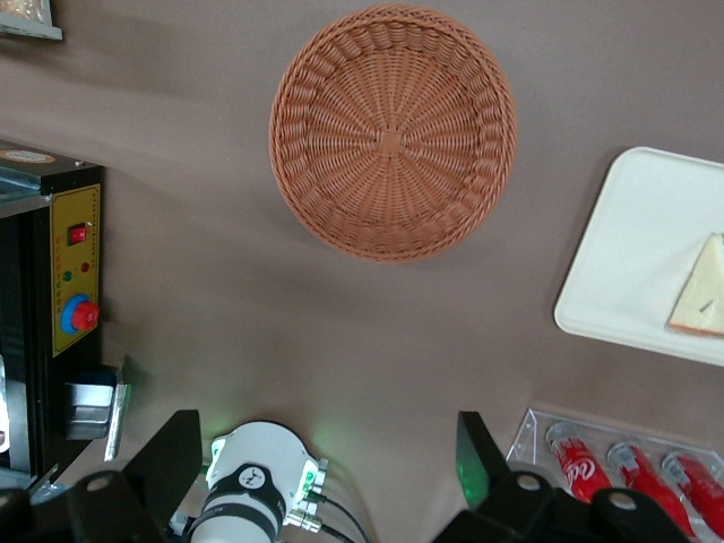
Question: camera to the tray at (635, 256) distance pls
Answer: Around 598 mm

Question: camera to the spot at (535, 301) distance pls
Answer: Around 635 mm

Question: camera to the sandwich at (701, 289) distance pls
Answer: Around 607 mm

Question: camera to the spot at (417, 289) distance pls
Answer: Around 641 mm

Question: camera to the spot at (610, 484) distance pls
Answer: Around 594 mm

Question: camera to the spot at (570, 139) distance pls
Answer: Around 555 mm

